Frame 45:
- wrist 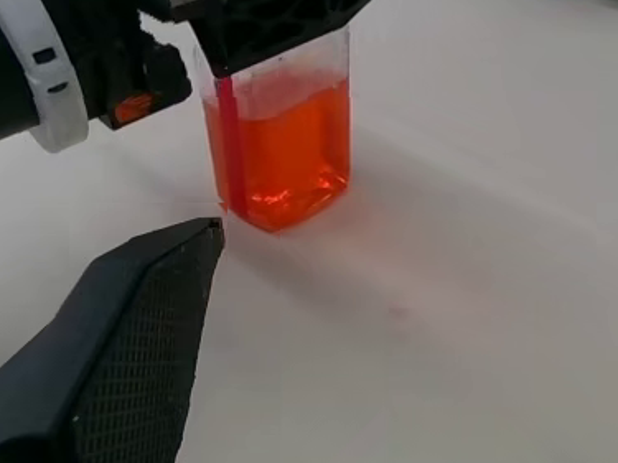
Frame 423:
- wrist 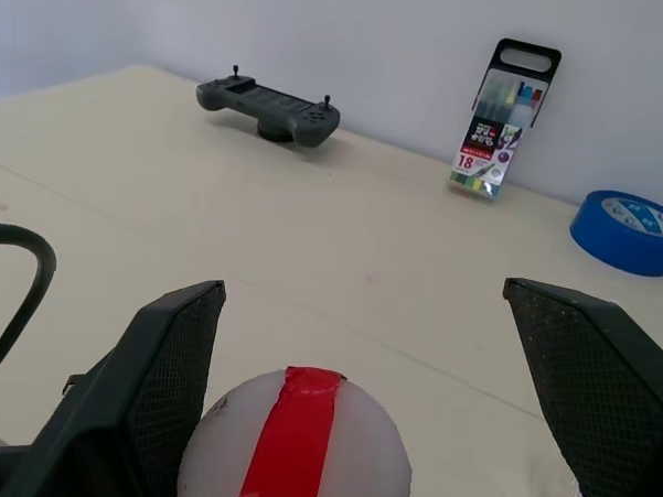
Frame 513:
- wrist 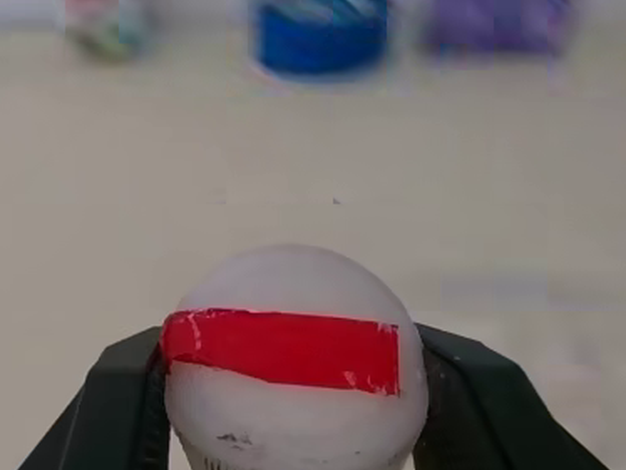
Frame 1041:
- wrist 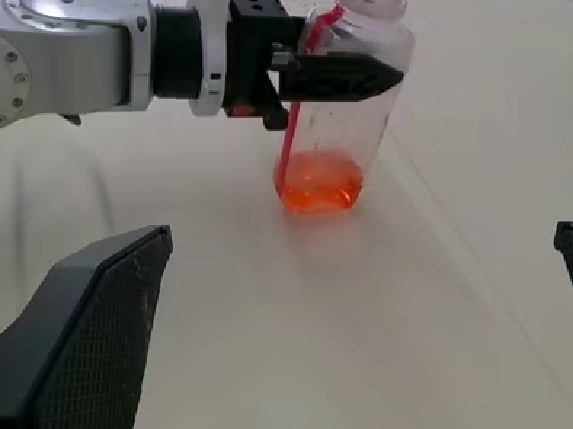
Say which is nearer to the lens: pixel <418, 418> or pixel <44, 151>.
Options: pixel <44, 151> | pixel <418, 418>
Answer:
pixel <418, 418>
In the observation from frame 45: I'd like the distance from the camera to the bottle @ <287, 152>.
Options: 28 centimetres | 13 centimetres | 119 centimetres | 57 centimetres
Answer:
28 centimetres
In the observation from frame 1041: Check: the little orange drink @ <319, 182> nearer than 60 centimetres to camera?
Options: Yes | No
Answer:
Yes
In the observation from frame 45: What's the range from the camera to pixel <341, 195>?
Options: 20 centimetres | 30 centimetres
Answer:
30 centimetres
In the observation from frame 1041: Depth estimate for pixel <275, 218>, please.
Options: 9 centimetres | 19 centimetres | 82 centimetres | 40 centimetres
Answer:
40 centimetres
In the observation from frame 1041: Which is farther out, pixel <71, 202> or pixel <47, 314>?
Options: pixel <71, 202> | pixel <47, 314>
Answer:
pixel <71, 202>
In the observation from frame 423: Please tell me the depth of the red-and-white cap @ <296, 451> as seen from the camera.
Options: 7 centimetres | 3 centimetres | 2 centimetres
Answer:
7 centimetres
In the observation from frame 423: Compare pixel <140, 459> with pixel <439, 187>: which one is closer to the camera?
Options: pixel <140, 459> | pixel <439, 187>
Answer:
pixel <140, 459>
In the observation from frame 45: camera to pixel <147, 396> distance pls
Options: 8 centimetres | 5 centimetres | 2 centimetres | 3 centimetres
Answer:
8 centimetres
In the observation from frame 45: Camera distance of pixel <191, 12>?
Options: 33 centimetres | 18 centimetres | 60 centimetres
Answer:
18 centimetres
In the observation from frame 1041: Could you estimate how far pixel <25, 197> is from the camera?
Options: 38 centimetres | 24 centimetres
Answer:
38 centimetres
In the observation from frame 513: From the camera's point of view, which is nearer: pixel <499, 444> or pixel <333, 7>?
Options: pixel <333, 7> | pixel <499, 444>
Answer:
pixel <499, 444>
